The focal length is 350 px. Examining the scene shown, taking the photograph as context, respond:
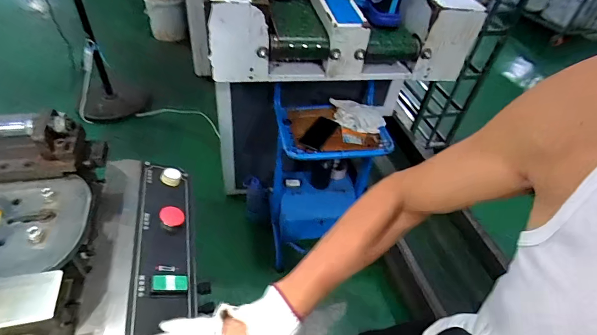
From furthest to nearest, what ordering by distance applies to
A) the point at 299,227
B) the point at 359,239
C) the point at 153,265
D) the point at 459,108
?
1. the point at 459,108
2. the point at 299,227
3. the point at 153,265
4. the point at 359,239

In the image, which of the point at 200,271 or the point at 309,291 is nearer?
the point at 309,291

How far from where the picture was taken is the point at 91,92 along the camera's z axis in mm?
1979

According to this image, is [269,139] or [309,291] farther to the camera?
[269,139]

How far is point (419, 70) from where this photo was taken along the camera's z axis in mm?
1011

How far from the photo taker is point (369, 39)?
3.009 feet

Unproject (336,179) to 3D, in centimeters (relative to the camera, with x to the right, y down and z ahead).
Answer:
(15.9, 5.2, 148.9)

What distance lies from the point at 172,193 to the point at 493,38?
62.51 inches

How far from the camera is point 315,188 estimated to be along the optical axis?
5.024ft

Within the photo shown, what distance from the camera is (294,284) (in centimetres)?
46.3

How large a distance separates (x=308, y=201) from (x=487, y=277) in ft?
2.32

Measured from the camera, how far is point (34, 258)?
42.3 centimetres

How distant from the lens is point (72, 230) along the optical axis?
0.46m

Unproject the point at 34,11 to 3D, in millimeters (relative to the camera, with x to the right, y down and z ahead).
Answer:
(-1445, -855, 1938)

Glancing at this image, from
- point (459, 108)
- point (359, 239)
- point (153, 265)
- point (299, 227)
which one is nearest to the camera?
point (359, 239)

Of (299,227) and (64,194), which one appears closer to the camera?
(64,194)

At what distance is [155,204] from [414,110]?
1.57 meters

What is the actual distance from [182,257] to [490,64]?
1.75 metres

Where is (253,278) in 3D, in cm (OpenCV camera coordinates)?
(-17.3, 42.9, 136.2)

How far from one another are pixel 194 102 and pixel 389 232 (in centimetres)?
190.2

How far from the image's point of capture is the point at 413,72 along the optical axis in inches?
40.03

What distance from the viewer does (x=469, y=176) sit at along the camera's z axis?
351 mm

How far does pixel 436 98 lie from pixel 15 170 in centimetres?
179.5
